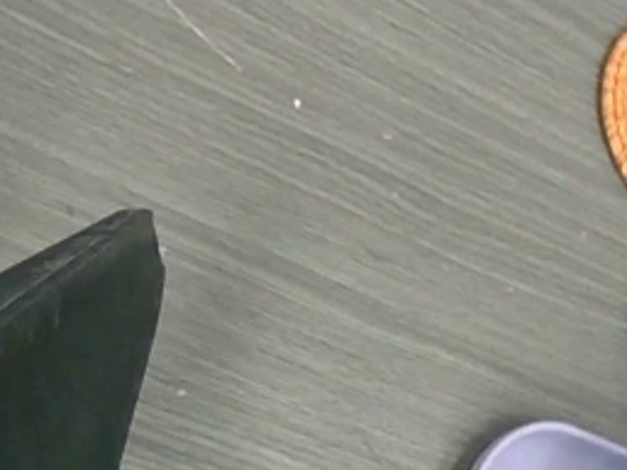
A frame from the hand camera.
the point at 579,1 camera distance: 40.1 cm.
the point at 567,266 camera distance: 37.3 cm.
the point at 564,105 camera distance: 38.7 cm.
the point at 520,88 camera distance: 38.1 cm.
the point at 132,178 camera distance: 32.1 cm.
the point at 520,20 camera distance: 38.8 cm.
